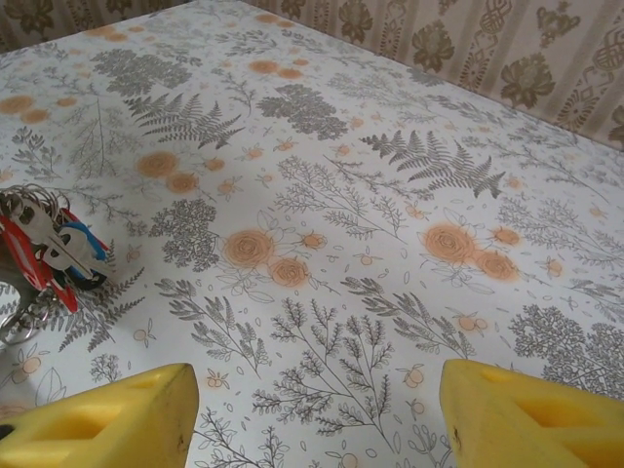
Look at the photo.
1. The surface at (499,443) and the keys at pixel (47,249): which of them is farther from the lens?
the keys at pixel (47,249)
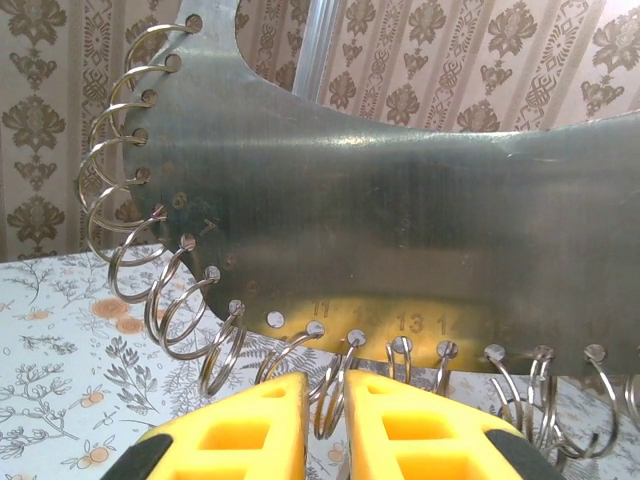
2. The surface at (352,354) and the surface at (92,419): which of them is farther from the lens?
the surface at (92,419)
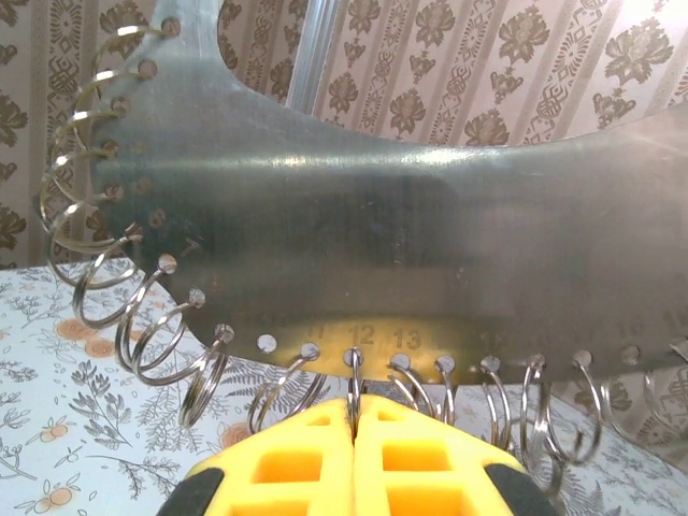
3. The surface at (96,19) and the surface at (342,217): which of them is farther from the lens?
the surface at (96,19)
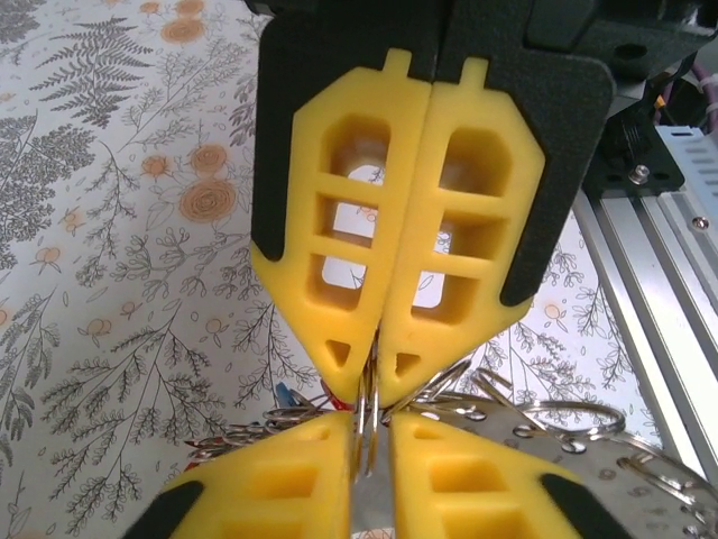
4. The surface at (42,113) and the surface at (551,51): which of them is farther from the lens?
the surface at (42,113)
